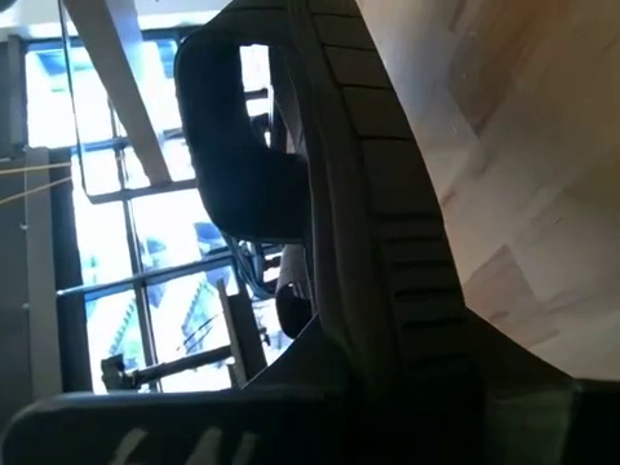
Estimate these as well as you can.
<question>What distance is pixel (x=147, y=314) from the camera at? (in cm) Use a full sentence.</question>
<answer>Seen from the camera, pixel (x=147, y=314) lies at a depth of 345.1 cm.</answer>
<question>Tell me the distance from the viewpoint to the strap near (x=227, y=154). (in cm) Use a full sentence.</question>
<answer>From the viewpoint of this photo, the strap near (x=227, y=154) is 18.0 cm away.</answer>
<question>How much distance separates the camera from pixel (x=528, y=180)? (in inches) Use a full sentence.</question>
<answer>Relative to the camera, pixel (x=528, y=180) sits at a depth of 6.2 in.</answer>
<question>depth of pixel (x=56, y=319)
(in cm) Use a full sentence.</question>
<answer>Pixel (x=56, y=319) sits 326.0 cm from the camera.</answer>
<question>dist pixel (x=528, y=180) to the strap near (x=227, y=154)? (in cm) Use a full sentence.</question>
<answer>The strap near (x=227, y=154) lies at a distance from pixel (x=528, y=180) of about 12.3 cm.</answer>
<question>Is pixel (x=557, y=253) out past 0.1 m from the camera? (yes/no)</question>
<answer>yes</answer>
